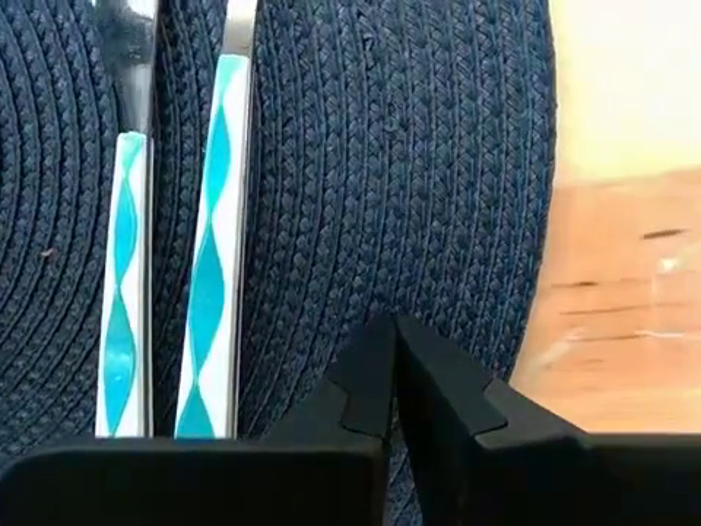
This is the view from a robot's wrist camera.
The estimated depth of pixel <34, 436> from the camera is 11.5 centimetres.
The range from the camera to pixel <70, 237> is 11.1 centimetres.
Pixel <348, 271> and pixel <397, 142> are 3.0 centimetres apart.
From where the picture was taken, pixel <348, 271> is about 10.6 centimetres away.
